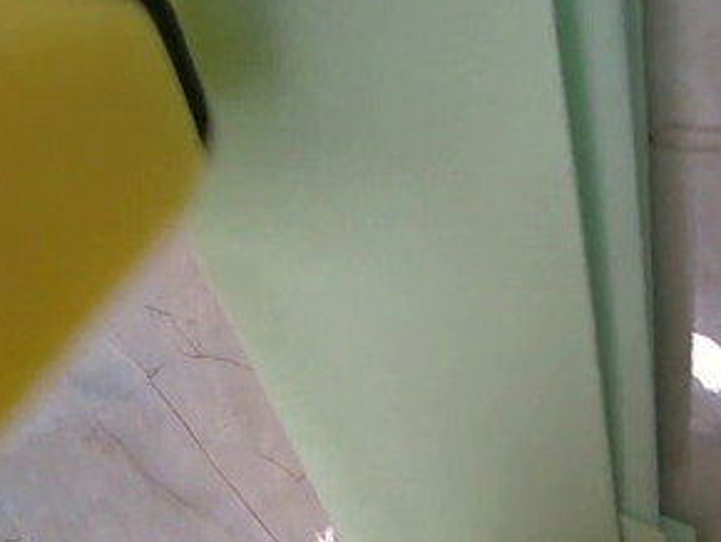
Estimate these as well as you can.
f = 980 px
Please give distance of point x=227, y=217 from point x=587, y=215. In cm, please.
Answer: approximately 3.9 cm
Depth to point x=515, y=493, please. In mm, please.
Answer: approximately 74 mm
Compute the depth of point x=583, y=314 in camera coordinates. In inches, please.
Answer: approximately 2.6 in
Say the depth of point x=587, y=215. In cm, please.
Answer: approximately 6.3 cm
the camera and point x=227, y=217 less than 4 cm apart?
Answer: no
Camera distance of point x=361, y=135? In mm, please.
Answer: approximately 75 mm
